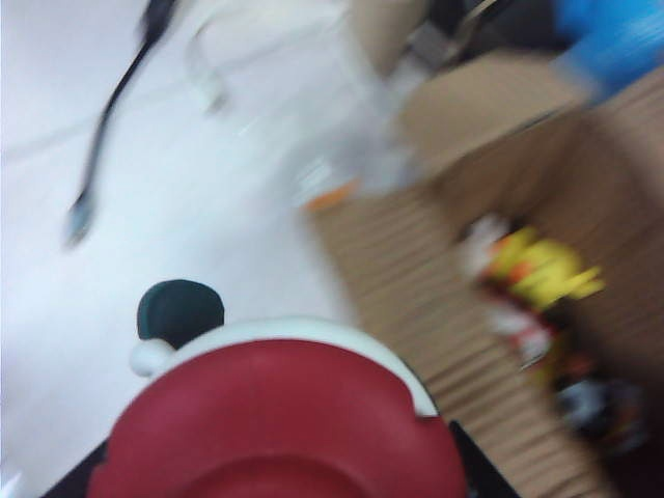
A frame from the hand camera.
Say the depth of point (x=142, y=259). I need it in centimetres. It's about 32.8cm away.
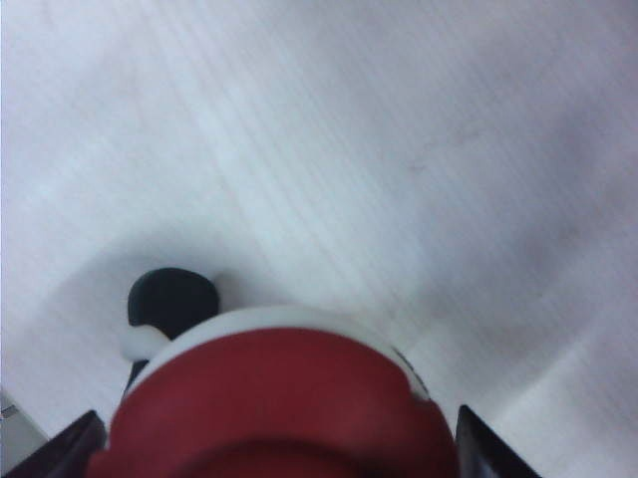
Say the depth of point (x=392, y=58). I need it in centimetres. It's about 13.6cm away.
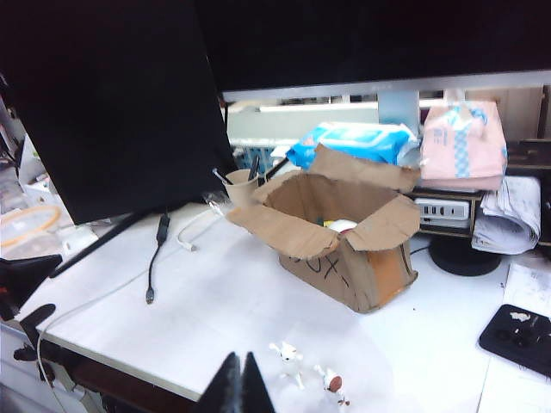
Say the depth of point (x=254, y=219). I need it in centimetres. It's about 56.6cm away.
